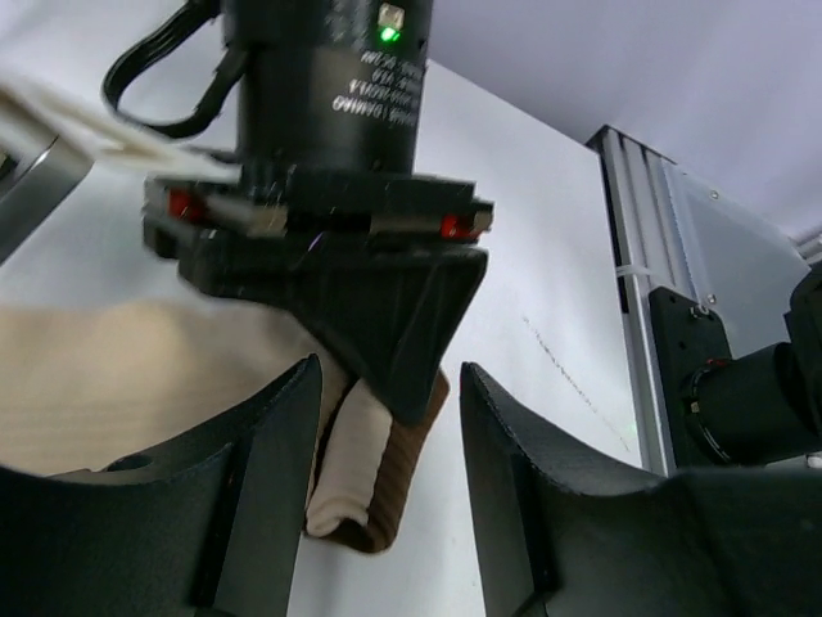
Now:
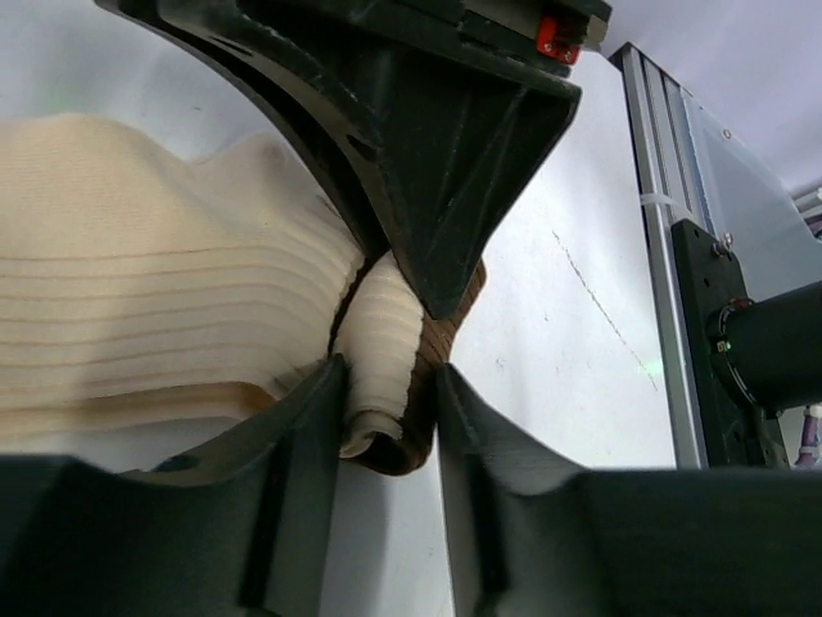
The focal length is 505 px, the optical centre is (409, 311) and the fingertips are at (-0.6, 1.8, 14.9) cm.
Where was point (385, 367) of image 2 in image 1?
[353, 464]
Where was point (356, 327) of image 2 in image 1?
[334, 436]
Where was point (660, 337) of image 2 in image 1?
[636, 402]
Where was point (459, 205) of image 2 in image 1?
[407, 341]
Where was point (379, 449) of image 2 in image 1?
[347, 531]
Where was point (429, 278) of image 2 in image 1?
[393, 396]
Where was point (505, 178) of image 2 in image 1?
[445, 314]
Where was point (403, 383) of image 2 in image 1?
[370, 479]
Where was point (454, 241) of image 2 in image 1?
[410, 365]
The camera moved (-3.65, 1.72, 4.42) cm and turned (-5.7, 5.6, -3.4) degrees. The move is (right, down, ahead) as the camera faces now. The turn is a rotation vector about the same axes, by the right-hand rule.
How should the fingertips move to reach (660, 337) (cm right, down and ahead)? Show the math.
In image 1: (636, 402)
Lens distortion: small
Without the rotation = (636, 402) rotated by (5.7, -5.6, 3.4) degrees = (572, 360)
Shift in x = 572 - 660 = -88 px
Pixels from centre = 572 - 409 = 163 px
Depth = (focal length * move right - pixels from centre * move ahead) / shift = (505 * (-3.65) - 163 * 4.42) / (-88) = (-1843.25 - 720.46) / (-88) = -2563.71 / (-88) = 29.1 cm
Right of the camera: about 14.7 cm
Down from the camera: about 1.5 cm
From the fingertips = (right, down, depth) - fingertips = (14.7, 1.5, 29.1) - (-0.6, 1.8, 14.9) = (15.3, -0.3, 14.2) cm
Would closing now pinch that exact spot? no
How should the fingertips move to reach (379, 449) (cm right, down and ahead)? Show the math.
In image 1: (347, 531)
Lens distortion: small
Without the rotation = (347, 531) rotated by (5.7, -5.6, 3.4) degrees = (288, 471)
Shift in x = 288 - 379 = -91 px
Pixels from centre = 288 - 409 = -121 px
Depth = (focal length * move right - pixels from centre * move ahead) / shift = (505 * (-3.65) - (-121) * 4.42) / (-91) = (-1843.25 - (-534.82)) / (-91) = -1308.43 / (-91) = 14.4 cm
Right of the camera = (x - centre x) * depth / focal length = (379 - 409) * 14.4 / 505 = -0.9 cm
Down from the camera = (y - centre y) * depth / focal length = (449 - 311) * 14.4 / 505 = 3.9 cm
From the fingertips = (right, down, depth) - fingertips = (-0.9, 3.9, 14.4) - (-0.6, 1.8, 14.9) = (-0.3, 2.1, -0.5) cm
Would closing now pinch that exact spot? yes
